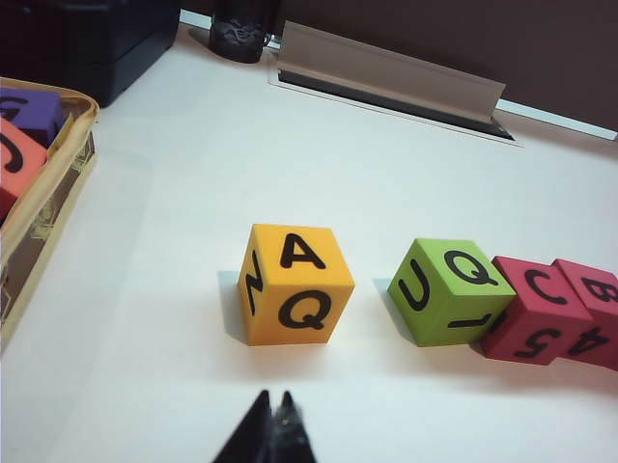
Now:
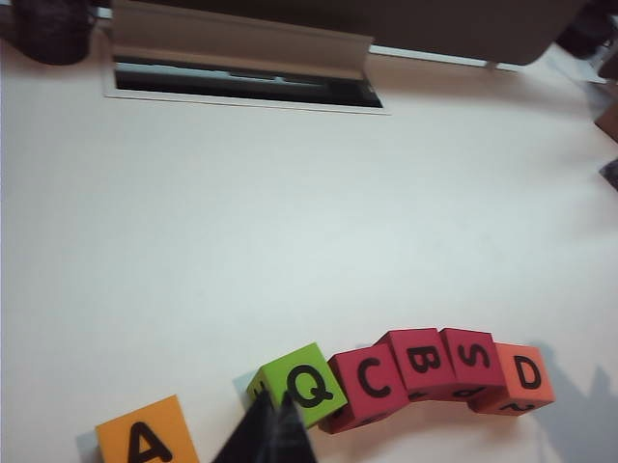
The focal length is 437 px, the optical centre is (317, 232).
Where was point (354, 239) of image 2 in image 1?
[496, 217]
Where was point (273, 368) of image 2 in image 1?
[428, 243]
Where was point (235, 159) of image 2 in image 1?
[375, 139]
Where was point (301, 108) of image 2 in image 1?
[436, 125]
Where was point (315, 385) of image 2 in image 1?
[476, 269]
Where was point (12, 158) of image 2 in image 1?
[194, 97]
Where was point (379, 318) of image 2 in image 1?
hidden
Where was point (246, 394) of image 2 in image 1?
[387, 294]
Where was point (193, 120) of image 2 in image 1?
[340, 110]
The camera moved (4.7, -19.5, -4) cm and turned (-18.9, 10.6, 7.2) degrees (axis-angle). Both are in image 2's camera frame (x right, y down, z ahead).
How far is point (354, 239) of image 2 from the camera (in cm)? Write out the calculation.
In image 1: (496, 217)
Lens distortion: small
Without the rotation = (496, 217) rotated by (18.9, -10.6, -7.2) degrees = (404, 52)
Parallax in y = 52 − 239 = -187 px
Pixels from centre = 52 − 232 = -180 px
Depth = (focal length × move down − pixels from centre × move ahead) ÷ parallax = (437 × (-19.5) − (-180) × (-4)) ÷ (-187) = (-8521.5 − 720) ÷ (-187) = -9241.5 ÷ (-187) = 49.4 cm
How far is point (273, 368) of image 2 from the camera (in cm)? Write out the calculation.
In image 1: (428, 243)
Lens distortion: small
Without the rotation = (428, 243) rotated by (18.9, -10.6, -7.2) degrees = (339, 87)
Parallax in y = 87 − 368 = -281 px
Pixels from centre = 87 − 232 = -145 px
Depth = (focal length × move down − pixels from centre × move ahead) ÷ parallax = (437 × (-19.5) − (-145) × (-4)) ÷ (-281) = (-8521.5 − 580) ÷ (-281) = -9101.5 ÷ (-281) = 32.4 cm
